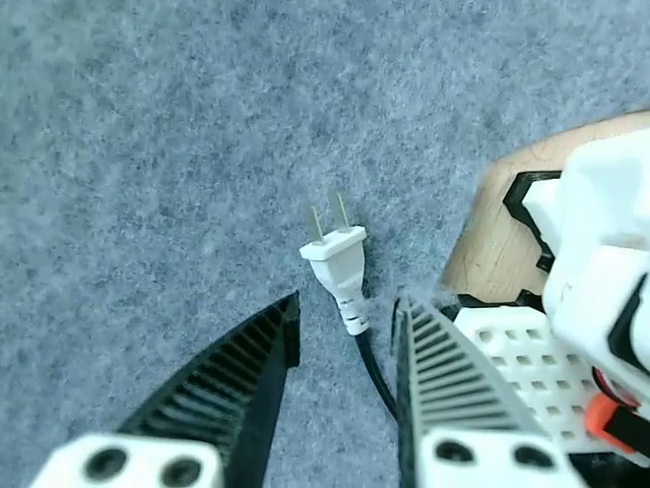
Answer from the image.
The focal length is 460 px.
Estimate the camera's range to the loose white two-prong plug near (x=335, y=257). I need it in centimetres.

The loose white two-prong plug near (x=335, y=257) sits about 15.7 centimetres away.

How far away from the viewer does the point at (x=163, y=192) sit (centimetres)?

About 17.2 centimetres from the camera.

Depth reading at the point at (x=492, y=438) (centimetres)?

Somewhere near 7.6 centimetres.

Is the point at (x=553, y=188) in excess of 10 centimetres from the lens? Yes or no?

yes

